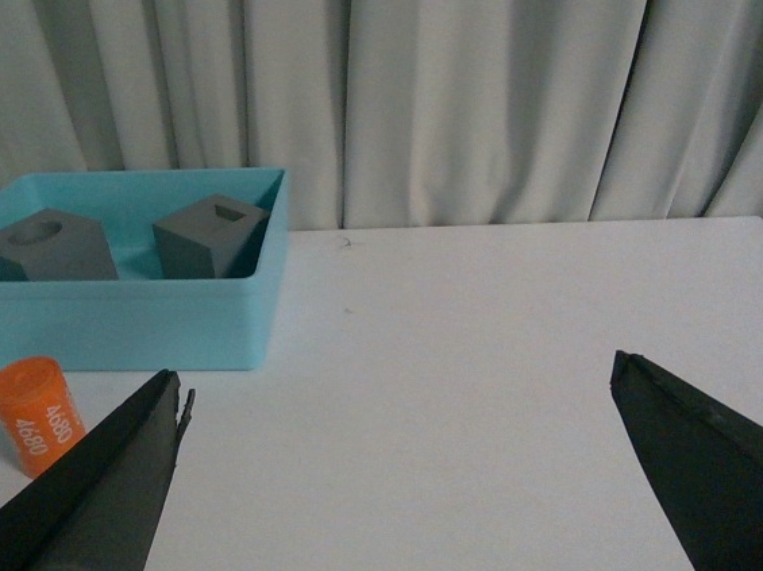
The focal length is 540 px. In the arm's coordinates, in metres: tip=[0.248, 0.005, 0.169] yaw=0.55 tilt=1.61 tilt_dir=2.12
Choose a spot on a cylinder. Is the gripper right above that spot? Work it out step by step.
Cylinder: pixel (35, 412)
Going straight down, the gripper lands: below the picture
Error right in the picture ≈ -0.213 m
Error up in the picture ≈ 0.187 m
Picture right, in the arm's axes = (cos(yaw), sin(yaw)) = (cos(0.55), sin(0.55)) = (0.853, 0.523)
Picture up, in the arm's axes = (-sin(yaw), cos(yaw)) = (-0.523, 0.853)
Move = error right × picture right + error up × picture up = -0.213 × (0.853, 0.523) + 0.187 × (-0.523, 0.853) = (-0.279, 0.048) m
Target = tip + move = (0.248, 0.005) + (-0.279, 0.048) = (-0.031, 0.053) m
Distance to move = √((-0.279)² + 0.048²) = 0.283 m
Lined up (within 0.02 m)? 0.283 ≥ 0.02, so no
